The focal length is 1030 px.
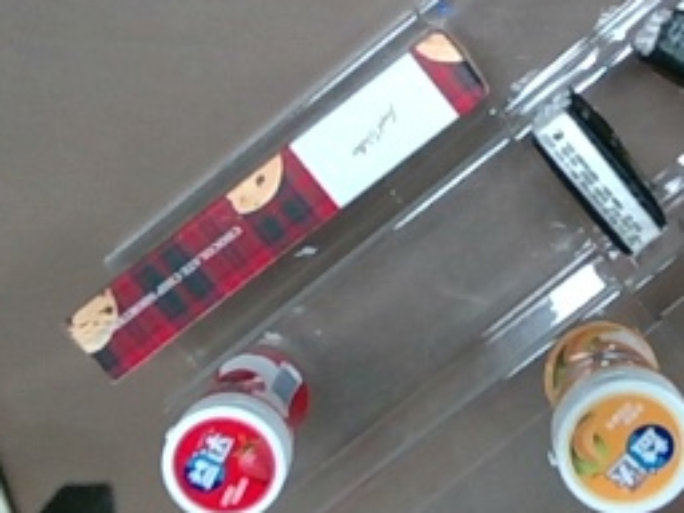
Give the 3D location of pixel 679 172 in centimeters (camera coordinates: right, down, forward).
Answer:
(19.8, -4.9, 58.5)

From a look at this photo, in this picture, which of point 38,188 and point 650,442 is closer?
point 650,442

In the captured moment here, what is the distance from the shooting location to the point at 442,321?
627 mm

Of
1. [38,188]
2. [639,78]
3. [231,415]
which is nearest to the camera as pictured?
[231,415]

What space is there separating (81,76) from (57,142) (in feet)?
0.140

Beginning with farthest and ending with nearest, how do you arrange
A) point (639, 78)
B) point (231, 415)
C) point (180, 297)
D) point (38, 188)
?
point (38, 188)
point (639, 78)
point (180, 297)
point (231, 415)

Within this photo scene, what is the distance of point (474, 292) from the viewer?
620 millimetres

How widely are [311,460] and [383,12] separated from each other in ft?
0.908

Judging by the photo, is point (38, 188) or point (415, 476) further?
point (38, 188)

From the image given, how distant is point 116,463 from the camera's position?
673 mm

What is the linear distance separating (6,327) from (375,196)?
23.8 centimetres

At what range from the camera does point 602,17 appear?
0.577 meters

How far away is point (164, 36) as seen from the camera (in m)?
0.614

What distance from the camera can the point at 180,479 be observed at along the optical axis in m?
0.484

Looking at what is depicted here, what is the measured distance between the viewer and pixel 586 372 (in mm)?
409

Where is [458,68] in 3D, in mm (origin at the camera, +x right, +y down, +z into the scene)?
(56, -90, 486)

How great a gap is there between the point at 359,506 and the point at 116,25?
1.015 ft

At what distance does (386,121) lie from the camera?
0.496 metres

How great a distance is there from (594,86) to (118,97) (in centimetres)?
28.0

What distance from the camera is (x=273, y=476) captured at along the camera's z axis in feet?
1.584

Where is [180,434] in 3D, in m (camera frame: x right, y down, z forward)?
(-0.069, 0.077, 0.480)

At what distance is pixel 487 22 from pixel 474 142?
0.071 m

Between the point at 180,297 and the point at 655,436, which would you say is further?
the point at 180,297
